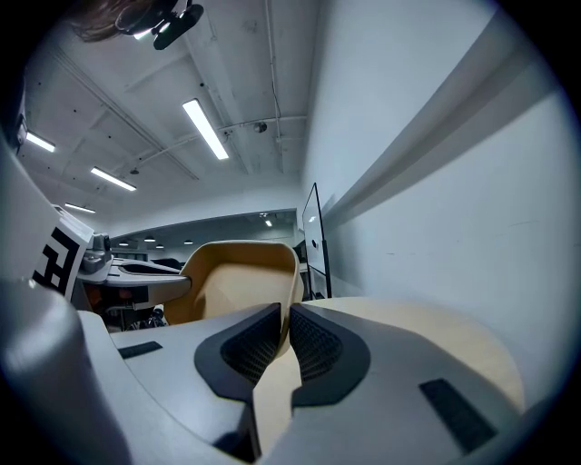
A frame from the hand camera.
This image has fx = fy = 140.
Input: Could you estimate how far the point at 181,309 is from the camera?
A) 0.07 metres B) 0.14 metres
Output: B
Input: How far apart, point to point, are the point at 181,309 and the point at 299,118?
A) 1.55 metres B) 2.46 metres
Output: B
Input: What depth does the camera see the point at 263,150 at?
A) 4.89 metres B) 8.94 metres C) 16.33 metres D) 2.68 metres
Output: D
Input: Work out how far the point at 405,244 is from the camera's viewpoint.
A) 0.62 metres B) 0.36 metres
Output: A
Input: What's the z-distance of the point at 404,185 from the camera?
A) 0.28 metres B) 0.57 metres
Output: B
